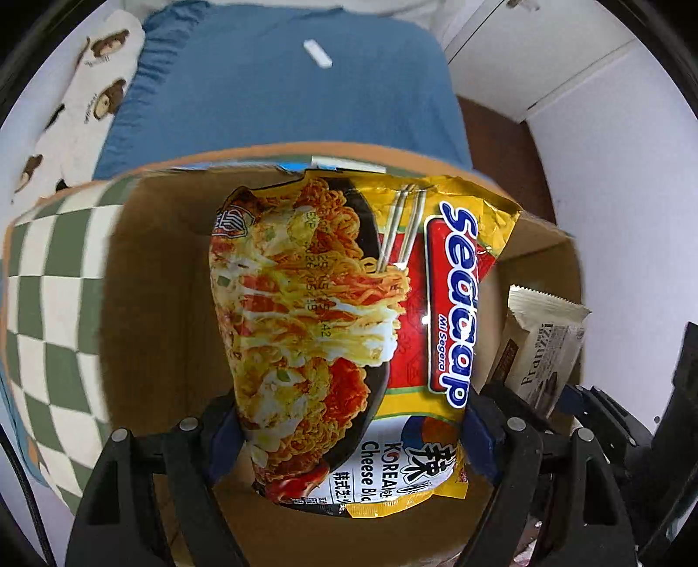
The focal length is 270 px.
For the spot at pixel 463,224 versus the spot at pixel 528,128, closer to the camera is the spot at pixel 463,224.
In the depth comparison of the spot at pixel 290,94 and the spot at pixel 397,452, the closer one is the spot at pixel 397,452.
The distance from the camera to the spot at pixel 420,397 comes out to 8.7 cm.
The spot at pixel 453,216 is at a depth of 9.4 cm.
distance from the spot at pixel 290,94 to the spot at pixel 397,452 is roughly 79.5 cm
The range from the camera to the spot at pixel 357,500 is 8.7 cm.
